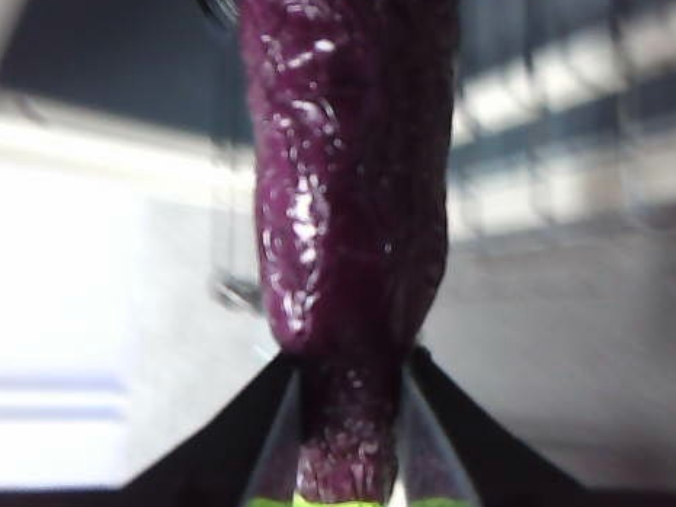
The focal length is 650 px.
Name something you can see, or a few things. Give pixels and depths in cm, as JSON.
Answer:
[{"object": "eggplant", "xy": [349, 108], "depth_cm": 10.2}]

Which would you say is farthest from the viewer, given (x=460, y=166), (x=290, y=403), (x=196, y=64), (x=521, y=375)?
(x=196, y=64)

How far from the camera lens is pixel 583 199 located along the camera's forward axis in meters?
0.231

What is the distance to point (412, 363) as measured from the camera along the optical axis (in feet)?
0.396

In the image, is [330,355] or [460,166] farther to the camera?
[460,166]

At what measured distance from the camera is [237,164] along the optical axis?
12.63 inches

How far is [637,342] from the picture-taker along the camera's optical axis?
0.210 m

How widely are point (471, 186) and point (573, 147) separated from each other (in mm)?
51

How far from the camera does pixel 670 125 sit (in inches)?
8.15

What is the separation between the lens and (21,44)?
0.261 m

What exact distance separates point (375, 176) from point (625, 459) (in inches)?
6.13

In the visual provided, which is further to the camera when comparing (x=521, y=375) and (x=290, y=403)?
(x=521, y=375)

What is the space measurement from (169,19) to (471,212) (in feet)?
0.556

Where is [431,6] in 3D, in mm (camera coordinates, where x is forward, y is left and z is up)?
(101, -15, 39)

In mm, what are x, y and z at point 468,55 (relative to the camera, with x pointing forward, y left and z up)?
(255, -51, 78)

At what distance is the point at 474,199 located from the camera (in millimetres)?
275

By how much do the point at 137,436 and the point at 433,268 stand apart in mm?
523

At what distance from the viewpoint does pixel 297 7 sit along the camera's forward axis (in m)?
0.099
